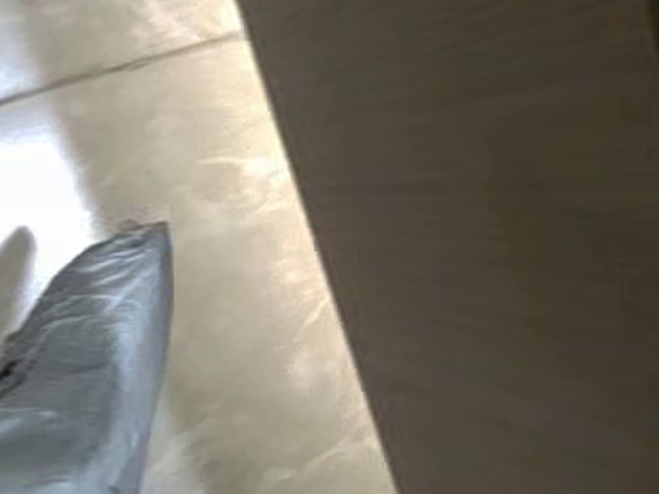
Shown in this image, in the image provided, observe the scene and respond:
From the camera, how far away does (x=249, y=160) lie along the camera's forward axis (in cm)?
66.7

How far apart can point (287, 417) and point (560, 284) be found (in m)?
0.433

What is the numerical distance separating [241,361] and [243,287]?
0.176ft

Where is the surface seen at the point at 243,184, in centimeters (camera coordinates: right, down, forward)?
(-6.0, -4.3, 66.7)

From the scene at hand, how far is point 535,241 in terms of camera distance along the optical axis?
0.290m

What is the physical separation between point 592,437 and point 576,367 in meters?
0.026

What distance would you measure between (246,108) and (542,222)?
414 mm

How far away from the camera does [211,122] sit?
655 millimetres

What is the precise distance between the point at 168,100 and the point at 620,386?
1.437 feet

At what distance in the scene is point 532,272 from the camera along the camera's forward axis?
0.979 ft

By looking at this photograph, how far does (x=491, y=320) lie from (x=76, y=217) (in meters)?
0.369

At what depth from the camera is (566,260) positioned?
27.9 centimetres

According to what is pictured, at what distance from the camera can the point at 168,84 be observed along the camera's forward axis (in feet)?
2.109

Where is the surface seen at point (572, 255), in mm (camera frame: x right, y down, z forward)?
(72, 2, 276)

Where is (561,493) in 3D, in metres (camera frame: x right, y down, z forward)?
(0.084, 0.089, 0.332)

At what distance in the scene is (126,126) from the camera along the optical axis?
0.633 meters

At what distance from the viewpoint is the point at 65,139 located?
2.030ft

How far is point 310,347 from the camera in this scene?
694 mm
